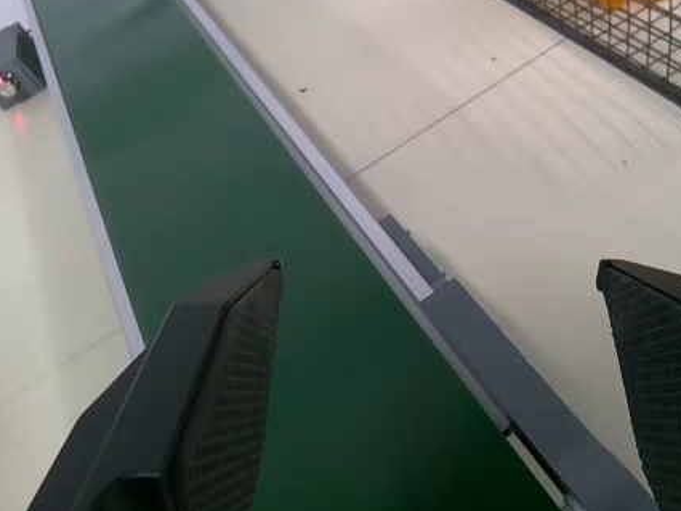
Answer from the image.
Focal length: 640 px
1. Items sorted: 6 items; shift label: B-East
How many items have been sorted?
6 items have been sorted.
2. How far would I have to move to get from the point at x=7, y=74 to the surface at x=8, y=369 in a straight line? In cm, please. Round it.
27 cm
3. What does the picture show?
A robot gripper's two black textured fingers are above a green conveyor-like belt with light metal edges, with a pale floor around it and part of a black mesh basket in the top right corner.
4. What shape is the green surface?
A long, flat strip
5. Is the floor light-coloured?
Yes, it's pale.
